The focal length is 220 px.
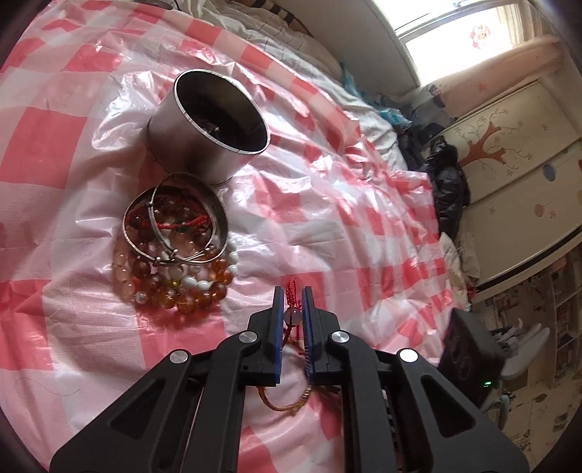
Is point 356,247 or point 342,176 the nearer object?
point 356,247

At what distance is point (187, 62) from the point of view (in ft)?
0.617

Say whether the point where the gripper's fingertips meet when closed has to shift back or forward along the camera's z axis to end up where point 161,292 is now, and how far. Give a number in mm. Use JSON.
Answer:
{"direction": "back", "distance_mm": 22}

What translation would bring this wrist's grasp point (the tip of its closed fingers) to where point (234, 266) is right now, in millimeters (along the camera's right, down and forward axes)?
(-38, -14, 25)

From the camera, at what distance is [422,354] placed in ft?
0.968

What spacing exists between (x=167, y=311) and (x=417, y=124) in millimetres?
1418

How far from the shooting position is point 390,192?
644 millimetres

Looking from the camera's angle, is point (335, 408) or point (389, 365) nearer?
point (389, 365)

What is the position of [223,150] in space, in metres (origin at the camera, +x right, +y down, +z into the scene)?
(-0.044, -0.058, 0.139)

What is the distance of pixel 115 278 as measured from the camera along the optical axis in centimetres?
9.4

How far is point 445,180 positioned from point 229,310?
1.042 metres

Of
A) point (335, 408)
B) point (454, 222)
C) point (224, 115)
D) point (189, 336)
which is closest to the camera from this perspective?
point (189, 336)

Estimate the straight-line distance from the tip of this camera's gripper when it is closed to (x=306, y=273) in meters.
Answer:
0.073

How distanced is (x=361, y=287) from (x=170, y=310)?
0.692 feet

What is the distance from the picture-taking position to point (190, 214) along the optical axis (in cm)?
14.1

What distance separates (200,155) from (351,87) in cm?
91.7

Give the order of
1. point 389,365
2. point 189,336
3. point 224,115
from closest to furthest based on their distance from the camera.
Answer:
point 389,365 → point 189,336 → point 224,115

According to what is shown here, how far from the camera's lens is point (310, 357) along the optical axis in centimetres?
7.3

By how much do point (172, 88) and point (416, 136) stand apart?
4.436 ft

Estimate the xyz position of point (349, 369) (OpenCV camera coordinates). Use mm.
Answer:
(20, 43, 62)

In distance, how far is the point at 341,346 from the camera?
73 millimetres

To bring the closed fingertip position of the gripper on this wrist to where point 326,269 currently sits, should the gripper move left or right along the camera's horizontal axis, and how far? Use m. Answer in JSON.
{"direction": "right", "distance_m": 0.038}

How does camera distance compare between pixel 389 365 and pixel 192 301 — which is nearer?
pixel 389 365

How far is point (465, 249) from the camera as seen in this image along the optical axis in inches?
39.68

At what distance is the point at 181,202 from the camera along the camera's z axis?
13.9 centimetres

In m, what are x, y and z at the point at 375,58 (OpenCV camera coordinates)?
(0.437, -0.910, 0.806)
